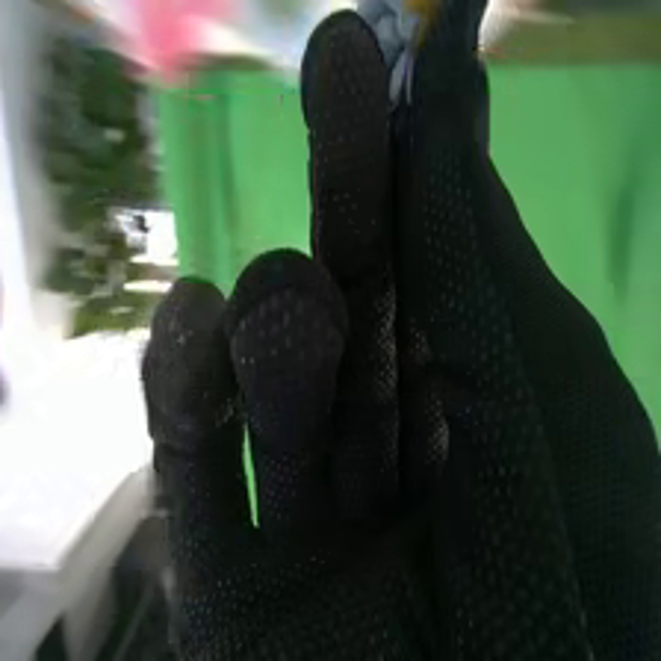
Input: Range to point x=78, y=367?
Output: approximately 2.59 meters
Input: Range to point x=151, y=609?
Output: approximately 2.83 meters
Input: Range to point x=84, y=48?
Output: approximately 2.30 meters
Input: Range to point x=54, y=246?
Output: approximately 2.44 meters
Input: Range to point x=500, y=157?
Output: approximately 1.06 meters
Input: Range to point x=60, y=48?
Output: approximately 2.28 meters
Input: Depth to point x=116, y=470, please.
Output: approximately 2.80 meters
